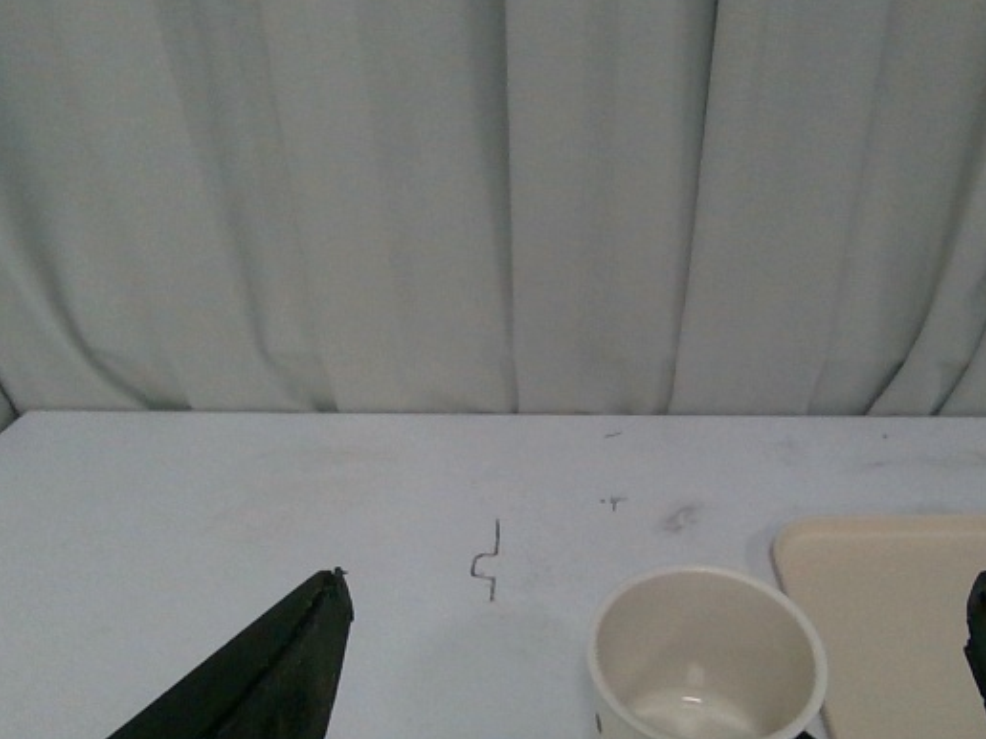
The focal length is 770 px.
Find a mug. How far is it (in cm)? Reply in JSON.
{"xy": [703, 659], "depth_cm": 37.3}
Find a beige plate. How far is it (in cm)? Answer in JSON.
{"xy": [883, 582], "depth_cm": 45.9}
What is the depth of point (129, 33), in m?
0.427
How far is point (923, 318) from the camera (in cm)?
56.0
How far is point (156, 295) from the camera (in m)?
0.530
